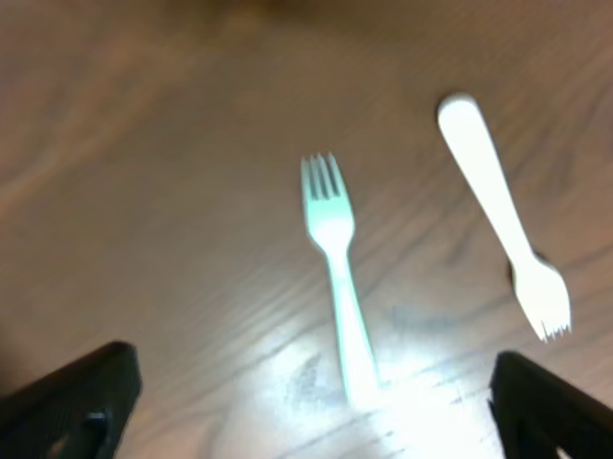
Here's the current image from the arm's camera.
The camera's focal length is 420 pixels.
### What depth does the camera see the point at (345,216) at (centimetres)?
The camera is 24.1cm from the point at (345,216).

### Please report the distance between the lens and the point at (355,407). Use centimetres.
Around 26.9cm.

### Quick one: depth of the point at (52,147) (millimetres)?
239mm.

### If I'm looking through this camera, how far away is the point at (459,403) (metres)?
About 0.266m from the camera.

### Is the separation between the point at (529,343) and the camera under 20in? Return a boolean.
true

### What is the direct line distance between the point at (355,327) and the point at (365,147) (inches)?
roughly 4.3in

